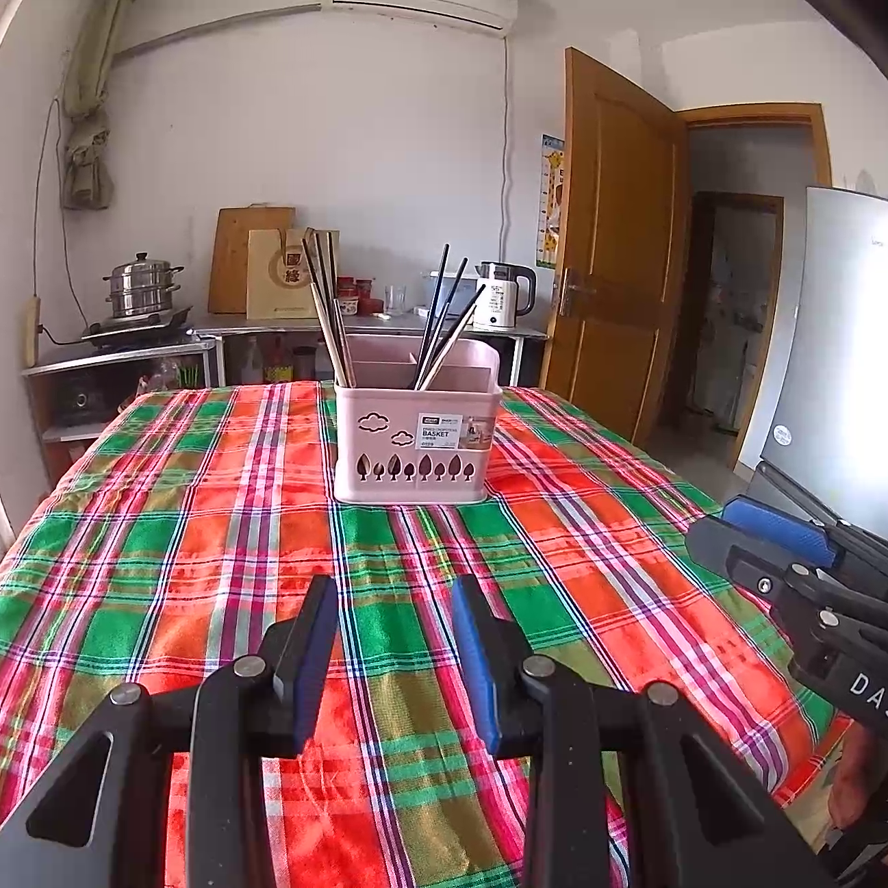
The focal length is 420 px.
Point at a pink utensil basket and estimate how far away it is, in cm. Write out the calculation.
Pixel: (408, 447)
Endpoints: (338, 418), (495, 420)
Span in the image = sqrt((495 - 338)^2 + (420 - 418)^2) = 157 px
Actual span: about 13.8 cm
Depth = focal length * actual span / span in the image = 420 * 13.8 / 157 = 36.9 cm
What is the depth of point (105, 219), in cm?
114.8
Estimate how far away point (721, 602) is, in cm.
27.1
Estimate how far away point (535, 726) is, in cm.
6.2
